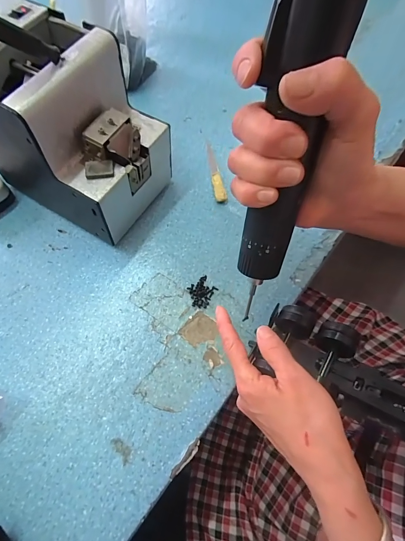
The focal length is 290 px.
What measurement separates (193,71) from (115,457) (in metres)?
0.554

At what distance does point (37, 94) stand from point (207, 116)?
10.68 inches

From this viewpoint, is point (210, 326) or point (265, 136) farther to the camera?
point (210, 326)

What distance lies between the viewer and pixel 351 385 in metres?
0.252

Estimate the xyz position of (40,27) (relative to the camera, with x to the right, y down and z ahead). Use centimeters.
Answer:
(-16.4, -23.8, 30.0)

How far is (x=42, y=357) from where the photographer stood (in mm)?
273

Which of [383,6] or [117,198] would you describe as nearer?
[117,198]

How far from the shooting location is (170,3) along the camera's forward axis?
23.30 inches

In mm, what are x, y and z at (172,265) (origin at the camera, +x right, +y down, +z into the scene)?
(-38, -1, 338)

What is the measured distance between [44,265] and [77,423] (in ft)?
0.603

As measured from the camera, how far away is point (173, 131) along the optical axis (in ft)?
1.452

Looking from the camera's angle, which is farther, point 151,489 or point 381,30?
point 381,30

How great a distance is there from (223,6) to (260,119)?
56.7 centimetres

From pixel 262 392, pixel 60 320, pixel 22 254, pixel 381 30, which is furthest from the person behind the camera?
pixel 381 30

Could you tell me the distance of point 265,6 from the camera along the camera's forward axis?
60.2cm

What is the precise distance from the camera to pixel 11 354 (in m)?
0.271

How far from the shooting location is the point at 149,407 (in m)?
0.260

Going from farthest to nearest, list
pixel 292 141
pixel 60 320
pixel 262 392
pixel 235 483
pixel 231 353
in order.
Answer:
pixel 235 483 → pixel 60 320 → pixel 231 353 → pixel 262 392 → pixel 292 141

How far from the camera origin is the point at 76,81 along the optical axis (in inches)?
10.40

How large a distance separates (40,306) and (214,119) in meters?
0.359

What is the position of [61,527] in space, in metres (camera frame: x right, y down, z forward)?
(-0.121, 0.222, 0.206)

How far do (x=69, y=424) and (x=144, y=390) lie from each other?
0.078m

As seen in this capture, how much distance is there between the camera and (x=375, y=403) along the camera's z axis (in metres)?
0.242
